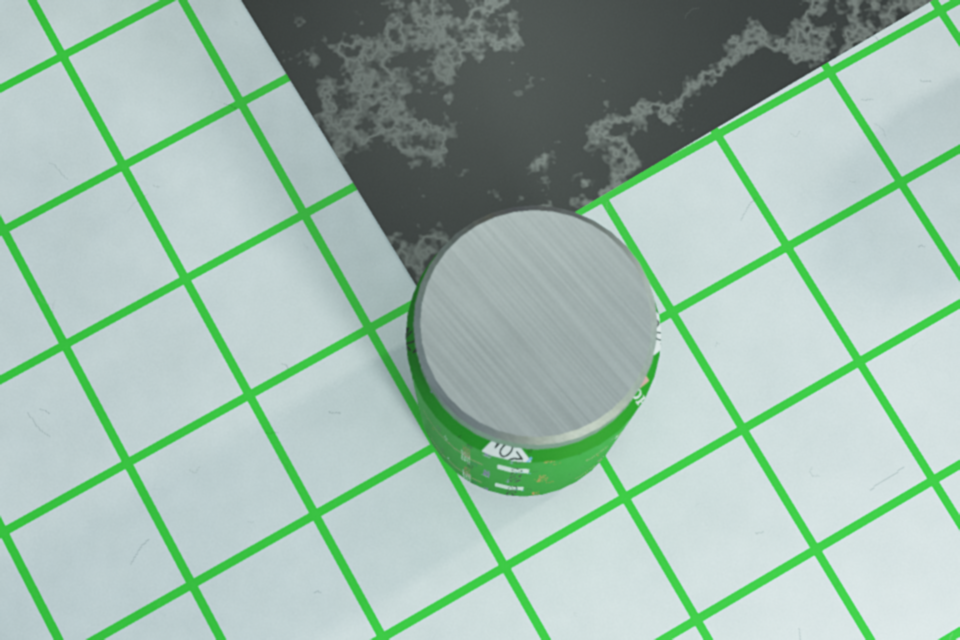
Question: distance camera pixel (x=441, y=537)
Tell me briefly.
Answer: Estimated at 59.4 centimeters.

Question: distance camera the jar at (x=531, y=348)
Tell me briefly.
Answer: Estimated at 46.7 centimeters.

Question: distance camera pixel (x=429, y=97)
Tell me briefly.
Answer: Estimated at 62.6 centimeters.

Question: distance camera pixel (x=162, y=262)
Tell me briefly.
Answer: Estimated at 61.4 centimeters.

